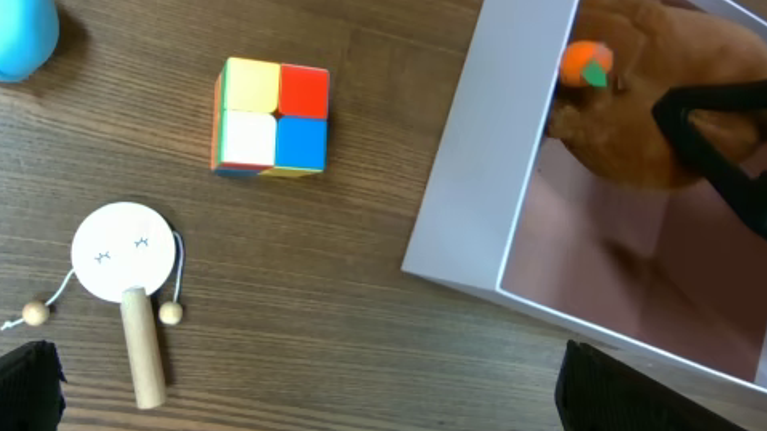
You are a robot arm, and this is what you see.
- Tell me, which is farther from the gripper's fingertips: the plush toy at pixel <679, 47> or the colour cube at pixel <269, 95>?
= plush toy
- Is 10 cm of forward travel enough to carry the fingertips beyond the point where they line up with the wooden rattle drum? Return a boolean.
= false
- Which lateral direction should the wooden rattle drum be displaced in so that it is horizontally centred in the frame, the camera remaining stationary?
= right
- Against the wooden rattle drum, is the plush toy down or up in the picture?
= up
